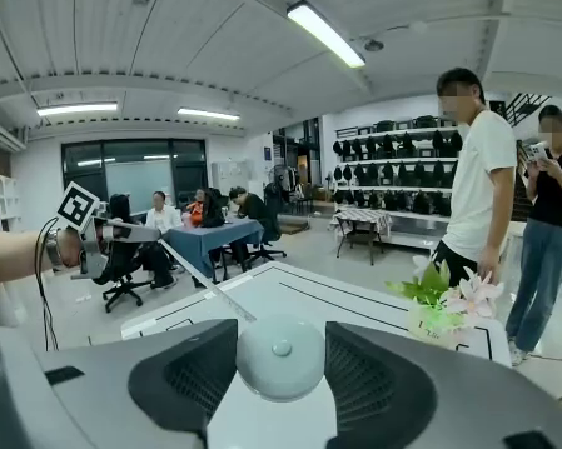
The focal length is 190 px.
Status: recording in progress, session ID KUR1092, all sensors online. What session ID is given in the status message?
The session ID is KUR1092.

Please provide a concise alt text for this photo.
A wide-angle view from a gripper in a busy workroom, with people seated around a cloth-covered table and others standing nearby.

What's the length of the vector from the round pale grey tape measure seen at 281,359 to pixel 270,309 (m)?
0.44

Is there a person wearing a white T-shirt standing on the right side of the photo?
Yes, there is.

Which is closer: the round pale grey tape measure seen at 281,359, pixel 135,151?
round pale grey tape measure seen at 281,359

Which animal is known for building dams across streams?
The beaver is known for building dams across streams.

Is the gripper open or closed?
The gripper is closed around an object, with its jaws held apart by it.

